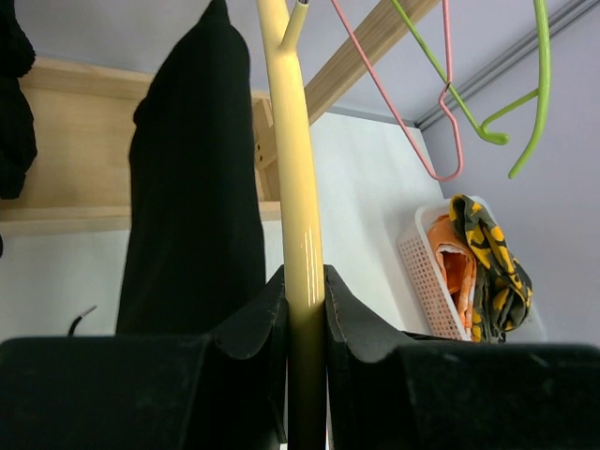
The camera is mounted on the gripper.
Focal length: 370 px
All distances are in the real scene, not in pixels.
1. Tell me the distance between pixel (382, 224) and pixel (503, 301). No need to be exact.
approx. 11 inches
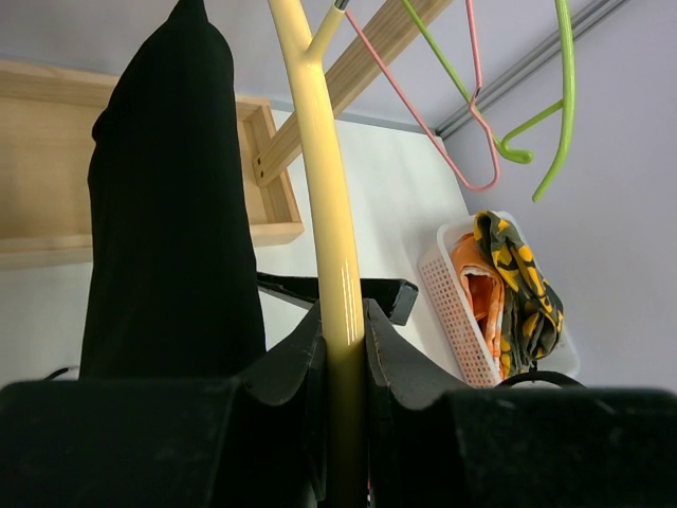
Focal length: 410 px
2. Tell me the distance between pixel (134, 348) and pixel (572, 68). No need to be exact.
approx. 13 inches
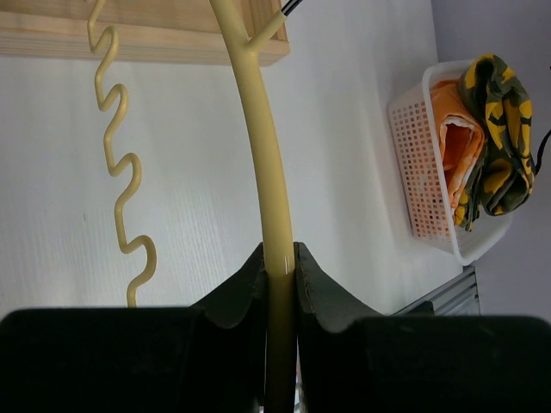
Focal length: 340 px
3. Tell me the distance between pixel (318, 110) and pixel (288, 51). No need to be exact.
approx. 5 inches
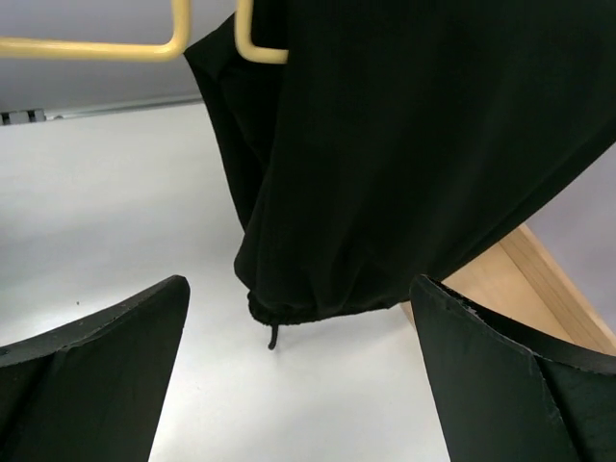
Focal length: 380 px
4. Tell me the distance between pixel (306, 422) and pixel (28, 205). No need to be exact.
approx. 16 inches
